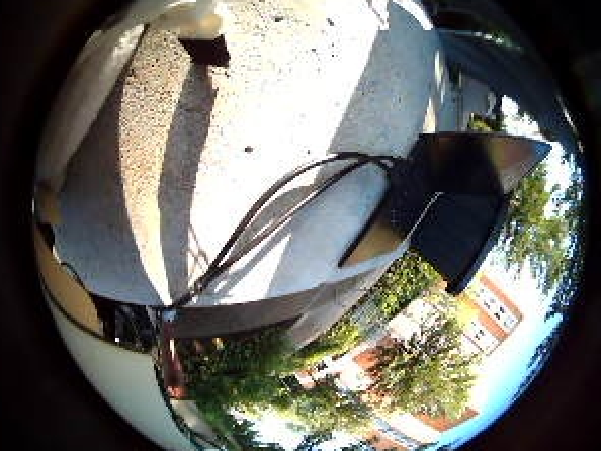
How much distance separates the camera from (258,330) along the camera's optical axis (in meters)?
1.67

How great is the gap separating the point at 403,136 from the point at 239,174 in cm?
20.2

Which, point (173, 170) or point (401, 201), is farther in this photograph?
point (401, 201)

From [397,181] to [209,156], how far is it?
0.693 feet

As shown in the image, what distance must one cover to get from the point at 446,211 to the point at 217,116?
2.393 feet

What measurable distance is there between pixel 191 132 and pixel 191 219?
0.180ft

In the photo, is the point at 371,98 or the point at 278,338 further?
the point at 278,338

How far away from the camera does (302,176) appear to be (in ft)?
0.38

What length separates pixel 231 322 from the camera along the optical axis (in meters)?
1.24

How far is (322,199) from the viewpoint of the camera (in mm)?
145

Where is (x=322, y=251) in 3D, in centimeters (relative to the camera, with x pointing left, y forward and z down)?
(-3.0, 21.0, 3.7)

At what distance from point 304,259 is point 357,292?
3253mm

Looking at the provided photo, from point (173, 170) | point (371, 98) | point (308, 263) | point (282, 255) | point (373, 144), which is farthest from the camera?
point (308, 263)

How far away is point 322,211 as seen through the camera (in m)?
0.16

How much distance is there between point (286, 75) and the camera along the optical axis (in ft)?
0.20

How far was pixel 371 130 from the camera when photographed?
0.388 ft

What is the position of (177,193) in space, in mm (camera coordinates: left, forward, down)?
(74, 74, -17)

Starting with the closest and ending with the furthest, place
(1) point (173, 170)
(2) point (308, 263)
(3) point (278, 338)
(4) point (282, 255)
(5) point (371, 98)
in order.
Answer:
(1) point (173, 170), (5) point (371, 98), (4) point (282, 255), (2) point (308, 263), (3) point (278, 338)

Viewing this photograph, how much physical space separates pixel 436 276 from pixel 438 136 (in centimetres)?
489.0

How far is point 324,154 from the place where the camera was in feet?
0.36

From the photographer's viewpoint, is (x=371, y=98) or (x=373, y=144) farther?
(x=373, y=144)

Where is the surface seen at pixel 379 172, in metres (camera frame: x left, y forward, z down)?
(-0.098, 0.167, -0.063)

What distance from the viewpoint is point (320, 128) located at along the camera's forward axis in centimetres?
9.5
